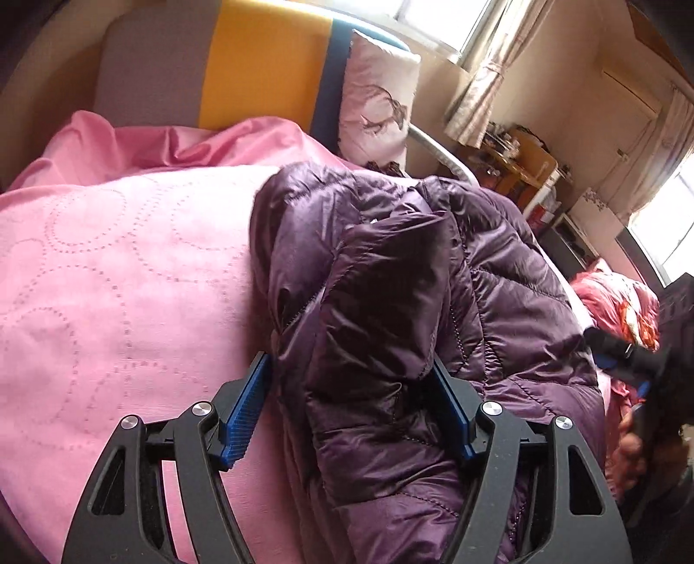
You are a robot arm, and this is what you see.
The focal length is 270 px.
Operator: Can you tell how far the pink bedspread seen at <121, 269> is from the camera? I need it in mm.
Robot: I'd estimate 167 millimeters.
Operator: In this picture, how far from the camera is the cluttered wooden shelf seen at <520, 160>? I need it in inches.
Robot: Around 66.6 inches.
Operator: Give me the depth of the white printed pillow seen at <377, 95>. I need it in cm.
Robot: The white printed pillow seen at <377, 95> sits about 74.1 centimeters away.
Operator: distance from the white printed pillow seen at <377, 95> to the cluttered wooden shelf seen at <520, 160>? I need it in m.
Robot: Roughly 1.691 meters.
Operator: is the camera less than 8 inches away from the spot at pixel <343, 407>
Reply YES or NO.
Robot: YES
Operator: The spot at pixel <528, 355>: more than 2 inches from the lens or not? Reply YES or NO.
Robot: YES
